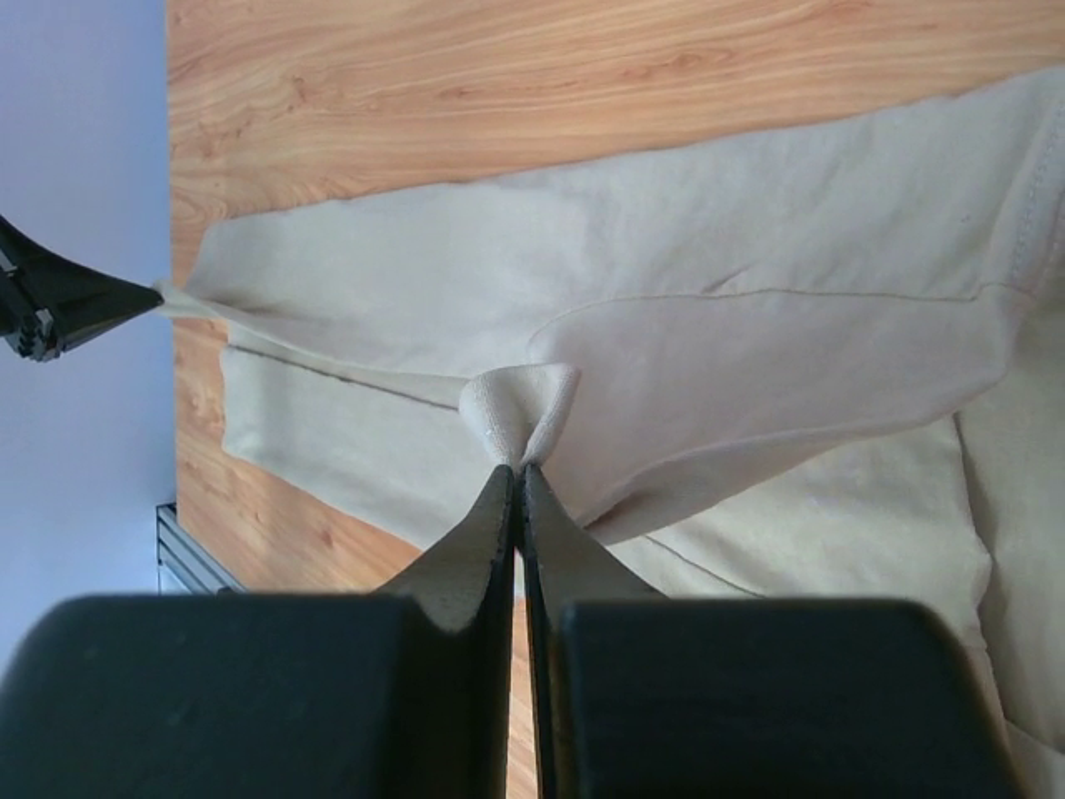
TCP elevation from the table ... 15.0 centimetres
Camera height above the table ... 25.5 centimetres
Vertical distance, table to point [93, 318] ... 12.6 centimetres
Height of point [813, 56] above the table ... 0.0 centimetres
